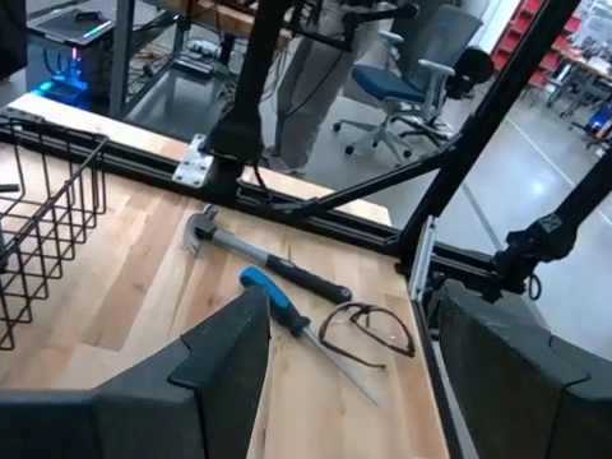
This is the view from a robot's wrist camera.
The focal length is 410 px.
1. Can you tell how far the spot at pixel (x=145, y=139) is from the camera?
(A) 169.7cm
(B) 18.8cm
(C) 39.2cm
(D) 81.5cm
D
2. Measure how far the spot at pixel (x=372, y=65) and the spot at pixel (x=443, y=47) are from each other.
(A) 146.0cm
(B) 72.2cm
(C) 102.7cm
B
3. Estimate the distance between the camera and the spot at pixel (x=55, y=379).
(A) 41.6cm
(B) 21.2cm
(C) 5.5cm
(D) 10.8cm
A
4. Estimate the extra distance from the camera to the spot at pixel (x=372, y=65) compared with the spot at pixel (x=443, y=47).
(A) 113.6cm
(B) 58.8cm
B
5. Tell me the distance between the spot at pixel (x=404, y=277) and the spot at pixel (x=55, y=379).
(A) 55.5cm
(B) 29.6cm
A
